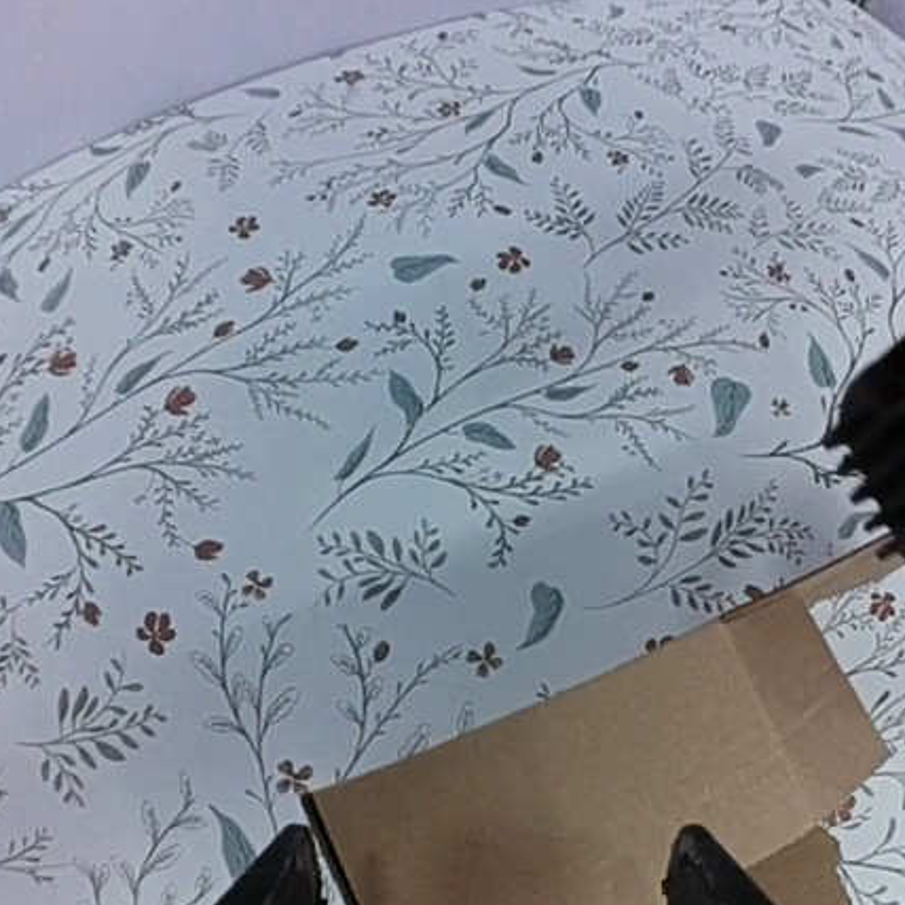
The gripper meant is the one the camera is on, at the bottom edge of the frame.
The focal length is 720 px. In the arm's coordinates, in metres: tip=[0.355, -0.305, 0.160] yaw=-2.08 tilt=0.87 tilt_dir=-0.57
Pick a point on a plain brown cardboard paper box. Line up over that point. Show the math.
Plain brown cardboard paper box: at (495, 859)
Going straight down, the gripper lands at: (478, 847)
Offset right in the picture ≈ 0.004 m
Offset up in the picture ≈ -0.003 m
Picture right, in the arm's axes = (cos(yaw), sin(yaw)) = (cos(-2.08), sin(-2.08)) = (-0.487, -0.873)
Picture up, in the arm's axes = (-sin(yaw), cos(yaw)) = (0.873, -0.487)
Move = offset right × picture right + offset up × picture up = 0.004 × (-0.487, -0.873) + (-0.003) × (0.873, -0.487) = (-0.005, -0.002) m
Goal = tip + move = (0.355, -0.305) + (-0.005, -0.002) = (0.350, -0.307) m
Distance to move = √((-0.005)² + (-0.002)²) = 0.005 m
Already lined up (within 0.02 m)? 0.005 < 0.02, so yes
